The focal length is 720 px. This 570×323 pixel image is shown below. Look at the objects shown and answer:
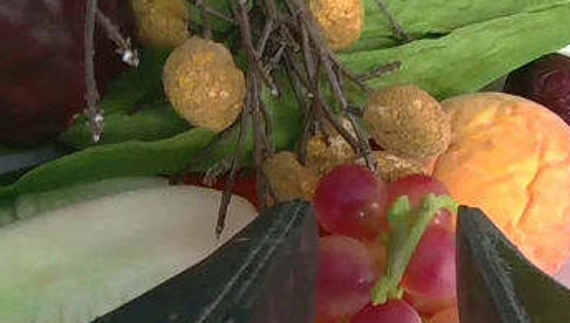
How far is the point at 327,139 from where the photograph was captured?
0.651 ft

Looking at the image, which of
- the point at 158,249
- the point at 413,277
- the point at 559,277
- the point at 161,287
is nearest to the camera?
the point at 161,287

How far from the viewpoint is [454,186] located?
203 millimetres

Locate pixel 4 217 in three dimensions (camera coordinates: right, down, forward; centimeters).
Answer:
(-7.0, 1.4, 19.7)

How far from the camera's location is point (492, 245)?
109 mm

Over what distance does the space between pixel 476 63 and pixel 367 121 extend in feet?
0.251

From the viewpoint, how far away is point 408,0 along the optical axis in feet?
0.765

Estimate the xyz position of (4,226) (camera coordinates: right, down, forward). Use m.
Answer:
(-0.064, 0.015, 0.180)

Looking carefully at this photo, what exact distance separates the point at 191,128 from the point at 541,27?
0.139 meters

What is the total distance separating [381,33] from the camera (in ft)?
0.737

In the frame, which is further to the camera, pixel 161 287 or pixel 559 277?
pixel 559 277

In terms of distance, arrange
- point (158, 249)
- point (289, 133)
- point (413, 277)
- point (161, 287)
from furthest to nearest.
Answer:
point (289, 133) → point (158, 249) → point (413, 277) → point (161, 287)

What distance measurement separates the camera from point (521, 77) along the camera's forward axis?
10.38 inches

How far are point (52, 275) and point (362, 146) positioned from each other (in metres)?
0.080

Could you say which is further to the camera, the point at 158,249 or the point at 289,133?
the point at 289,133

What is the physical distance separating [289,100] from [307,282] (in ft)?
0.257

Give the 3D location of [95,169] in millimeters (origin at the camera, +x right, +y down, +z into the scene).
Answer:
(-49, 2, 202)

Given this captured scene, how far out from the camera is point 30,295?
0.175m

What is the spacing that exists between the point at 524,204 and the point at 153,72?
11.4cm

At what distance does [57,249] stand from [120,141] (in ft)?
0.135

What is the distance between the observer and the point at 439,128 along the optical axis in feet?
0.629

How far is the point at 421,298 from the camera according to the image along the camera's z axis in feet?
0.526
